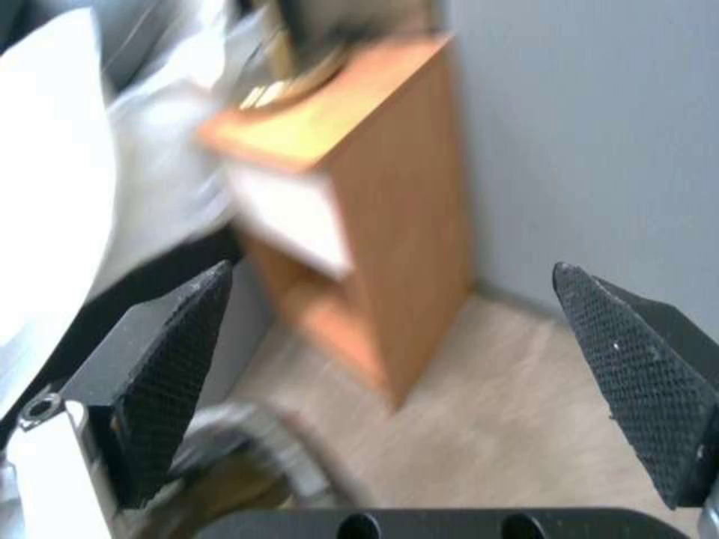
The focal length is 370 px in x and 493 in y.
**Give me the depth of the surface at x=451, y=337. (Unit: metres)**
0.813 metres

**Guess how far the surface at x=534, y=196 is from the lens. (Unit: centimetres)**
63.4 centimetres

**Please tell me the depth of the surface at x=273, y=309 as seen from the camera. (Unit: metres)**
0.951 metres

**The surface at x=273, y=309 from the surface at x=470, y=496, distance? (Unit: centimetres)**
57.4 centimetres

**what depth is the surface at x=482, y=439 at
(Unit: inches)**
25.9 inches

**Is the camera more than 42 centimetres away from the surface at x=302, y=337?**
yes

